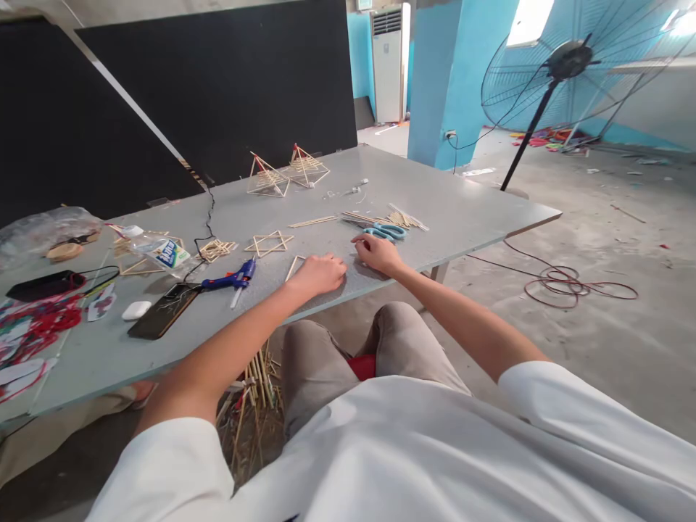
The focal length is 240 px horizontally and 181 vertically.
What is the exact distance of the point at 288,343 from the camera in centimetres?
68.8

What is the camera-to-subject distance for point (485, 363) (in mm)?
313

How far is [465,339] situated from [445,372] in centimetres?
31.6

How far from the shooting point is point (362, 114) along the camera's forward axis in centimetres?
396.5

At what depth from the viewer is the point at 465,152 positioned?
2.35 m

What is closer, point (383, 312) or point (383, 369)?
point (383, 369)

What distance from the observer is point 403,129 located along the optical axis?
3635 millimetres

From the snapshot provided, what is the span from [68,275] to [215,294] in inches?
18.07

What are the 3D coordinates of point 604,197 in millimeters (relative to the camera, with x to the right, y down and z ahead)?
(2004, -654, 1860)

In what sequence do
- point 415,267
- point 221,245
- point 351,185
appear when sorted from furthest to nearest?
point 351,185 → point 221,245 → point 415,267

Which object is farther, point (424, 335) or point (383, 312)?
point (383, 312)

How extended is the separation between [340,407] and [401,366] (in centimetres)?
19.1

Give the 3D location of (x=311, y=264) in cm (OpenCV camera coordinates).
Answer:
(-6.7, 1.0, 43.5)

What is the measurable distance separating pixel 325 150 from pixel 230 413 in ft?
5.32

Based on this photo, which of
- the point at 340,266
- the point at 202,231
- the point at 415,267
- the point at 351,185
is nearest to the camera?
the point at 340,266

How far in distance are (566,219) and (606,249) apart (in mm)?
355

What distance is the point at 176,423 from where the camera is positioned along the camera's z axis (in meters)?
0.23

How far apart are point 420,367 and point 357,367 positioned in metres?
0.19

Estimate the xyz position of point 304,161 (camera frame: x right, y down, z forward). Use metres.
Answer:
(-0.168, -0.507, 0.905)

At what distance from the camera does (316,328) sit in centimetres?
73.6

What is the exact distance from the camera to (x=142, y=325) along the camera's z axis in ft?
1.65

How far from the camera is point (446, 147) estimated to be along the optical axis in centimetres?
218.2

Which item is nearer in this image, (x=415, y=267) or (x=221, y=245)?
(x=415, y=267)
